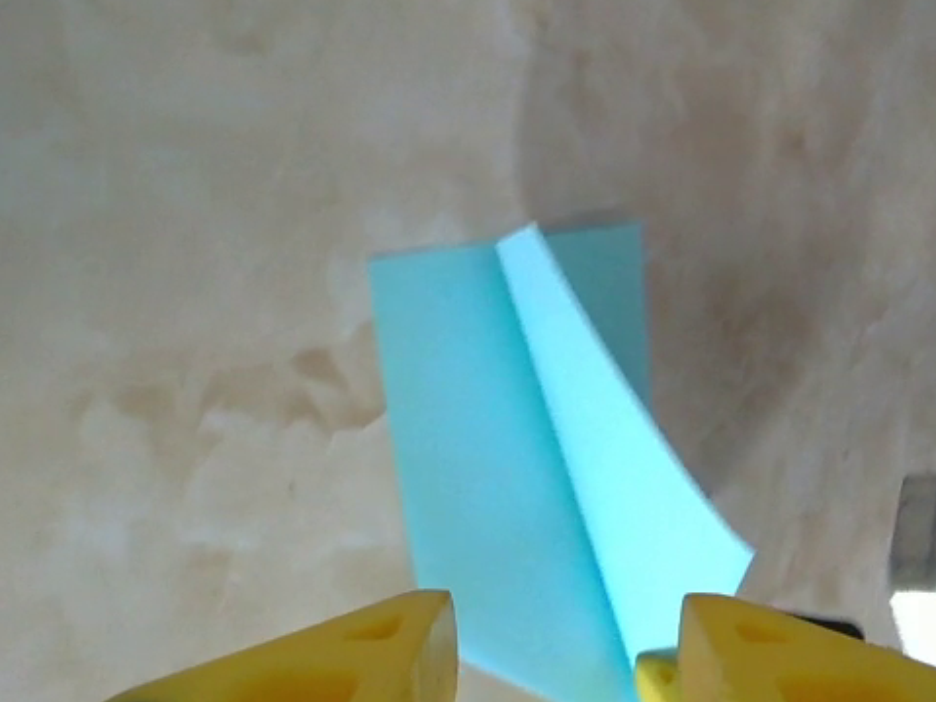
* **the paper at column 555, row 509 ahead of fingertips along the gripper's pointing direction:** 119 millimeters.
* **the paper sideways distance from gripper:** Left: 3 millimeters.
